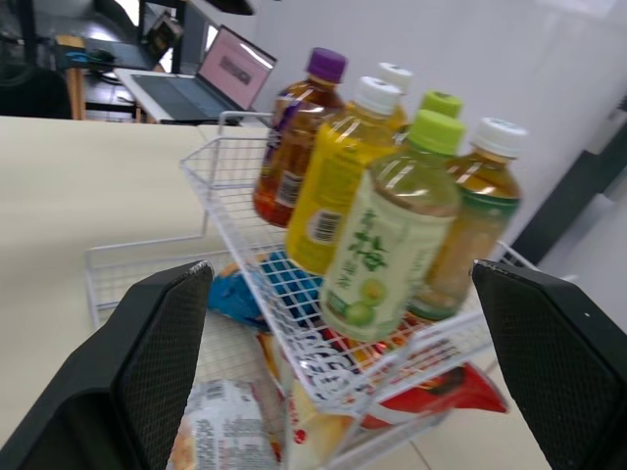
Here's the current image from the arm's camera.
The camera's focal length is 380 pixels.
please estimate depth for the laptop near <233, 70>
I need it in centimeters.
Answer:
123.6
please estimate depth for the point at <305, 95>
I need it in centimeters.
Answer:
29.4
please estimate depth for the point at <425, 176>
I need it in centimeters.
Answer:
21.0
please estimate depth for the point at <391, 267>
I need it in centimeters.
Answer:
22.2
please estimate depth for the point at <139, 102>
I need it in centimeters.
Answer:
109.0
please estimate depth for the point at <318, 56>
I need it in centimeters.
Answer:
28.5
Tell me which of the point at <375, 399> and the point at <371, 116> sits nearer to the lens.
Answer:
point at <375, 399>
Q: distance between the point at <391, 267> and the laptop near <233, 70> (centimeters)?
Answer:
119.7
